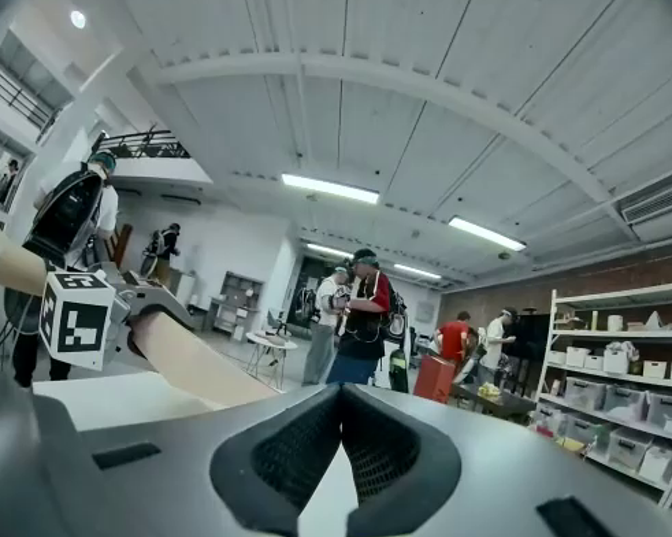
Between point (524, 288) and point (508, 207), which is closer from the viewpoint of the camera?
point (508, 207)

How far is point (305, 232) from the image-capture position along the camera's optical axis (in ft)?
17.782

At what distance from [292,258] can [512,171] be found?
4.868 meters

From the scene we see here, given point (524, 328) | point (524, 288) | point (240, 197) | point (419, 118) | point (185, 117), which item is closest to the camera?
point (419, 118)

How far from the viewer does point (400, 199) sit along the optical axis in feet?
10.047

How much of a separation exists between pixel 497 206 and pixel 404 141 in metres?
1.587

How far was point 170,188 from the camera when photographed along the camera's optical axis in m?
4.608

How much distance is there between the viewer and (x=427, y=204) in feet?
9.649

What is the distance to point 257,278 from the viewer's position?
4.524m

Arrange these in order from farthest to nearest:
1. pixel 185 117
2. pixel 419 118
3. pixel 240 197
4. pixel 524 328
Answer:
pixel 240 197 → pixel 524 328 → pixel 185 117 → pixel 419 118

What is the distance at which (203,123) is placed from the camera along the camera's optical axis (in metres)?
2.330

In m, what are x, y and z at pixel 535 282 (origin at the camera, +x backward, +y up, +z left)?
(-3.061, -0.209, -3.879)

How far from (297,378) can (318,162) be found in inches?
125.66

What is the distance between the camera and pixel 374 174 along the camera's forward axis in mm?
2700

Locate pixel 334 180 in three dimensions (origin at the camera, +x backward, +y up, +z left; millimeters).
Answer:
(-3065, 1352, 25)

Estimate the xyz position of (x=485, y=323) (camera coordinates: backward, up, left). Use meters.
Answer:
(-4.097, -1.255, -3.498)

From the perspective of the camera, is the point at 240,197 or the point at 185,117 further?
the point at 240,197

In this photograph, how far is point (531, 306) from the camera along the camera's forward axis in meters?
2.973

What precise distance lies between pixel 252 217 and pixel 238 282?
161.5 centimetres

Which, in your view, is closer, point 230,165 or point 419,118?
point 419,118

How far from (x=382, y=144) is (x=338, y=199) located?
59.45 inches

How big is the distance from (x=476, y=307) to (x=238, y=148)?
6110 mm

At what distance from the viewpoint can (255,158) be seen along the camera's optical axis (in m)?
2.954
